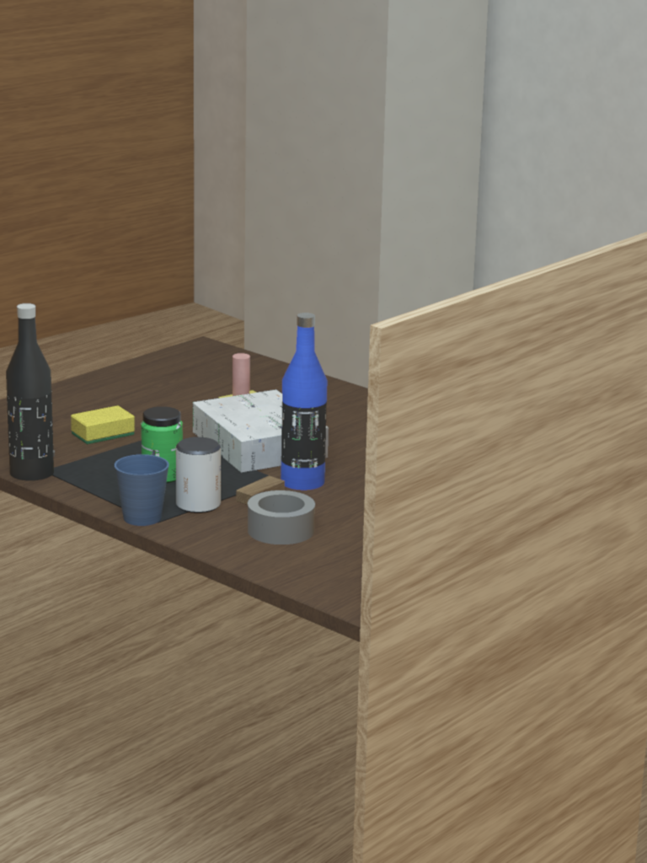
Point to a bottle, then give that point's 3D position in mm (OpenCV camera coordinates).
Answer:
(29, 404), at (-496, -46, 3259)

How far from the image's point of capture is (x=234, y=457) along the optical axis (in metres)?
3.381

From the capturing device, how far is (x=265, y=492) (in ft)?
10.391

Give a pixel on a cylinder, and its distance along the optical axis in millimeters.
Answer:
(241, 374), 3587 millimeters

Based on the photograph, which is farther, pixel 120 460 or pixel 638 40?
pixel 638 40

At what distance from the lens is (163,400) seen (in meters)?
3.699

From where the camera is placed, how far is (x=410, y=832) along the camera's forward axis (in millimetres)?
3028

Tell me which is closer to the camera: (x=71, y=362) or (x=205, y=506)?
(x=205, y=506)

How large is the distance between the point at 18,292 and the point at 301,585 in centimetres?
392.9

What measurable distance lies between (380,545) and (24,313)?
0.824 m

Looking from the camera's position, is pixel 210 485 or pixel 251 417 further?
pixel 251 417

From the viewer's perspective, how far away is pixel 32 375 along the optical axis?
3.244m

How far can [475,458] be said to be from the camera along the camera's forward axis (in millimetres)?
2895

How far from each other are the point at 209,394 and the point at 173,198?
3399mm

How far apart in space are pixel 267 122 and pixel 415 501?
3240mm

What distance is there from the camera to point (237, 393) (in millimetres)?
3602

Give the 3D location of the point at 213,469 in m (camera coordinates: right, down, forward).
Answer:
(-0.181, 0.062, 3.176)

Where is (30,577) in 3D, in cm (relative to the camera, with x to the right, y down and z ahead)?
(-75.7, 37.8, 499.2)

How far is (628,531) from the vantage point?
10.858 feet
